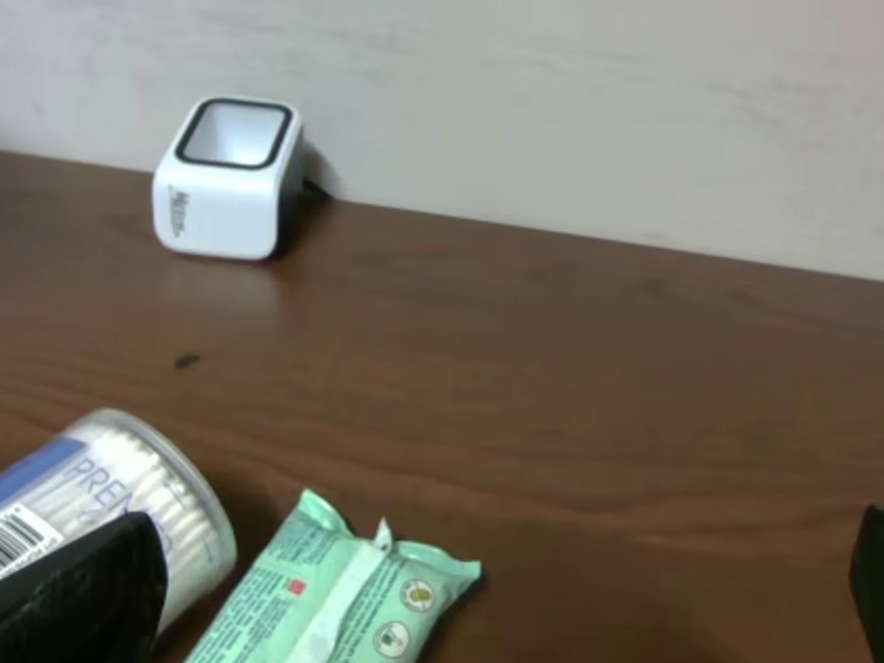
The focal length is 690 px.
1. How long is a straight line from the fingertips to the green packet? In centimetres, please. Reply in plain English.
Distance from the fingertips to the green packet: 16.9 cm.
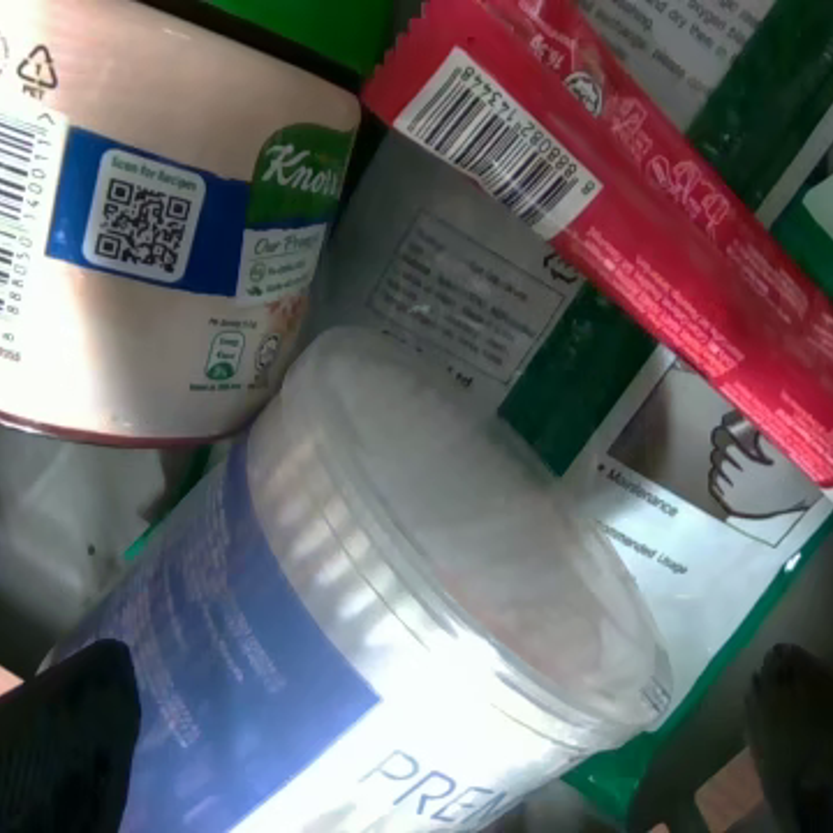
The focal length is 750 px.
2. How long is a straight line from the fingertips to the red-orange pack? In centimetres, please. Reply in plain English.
Distance from the fingertips to the red-orange pack: 8.9 cm.
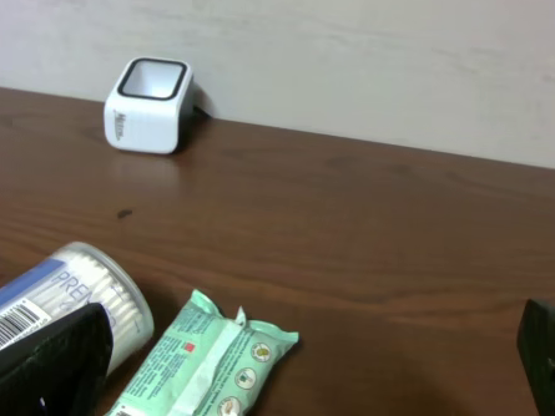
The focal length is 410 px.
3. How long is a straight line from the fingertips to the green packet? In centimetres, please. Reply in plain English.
Distance from the fingertips to the green packet: 16.4 cm.
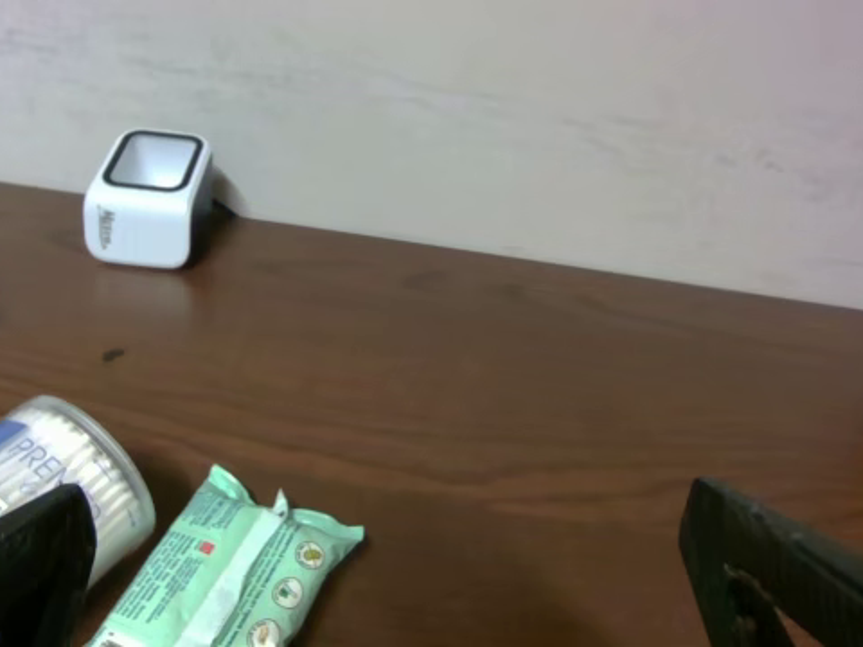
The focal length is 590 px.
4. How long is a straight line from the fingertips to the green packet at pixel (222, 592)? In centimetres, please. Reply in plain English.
Distance from the fingertips to the green packet at pixel (222, 592): 16.4 cm.
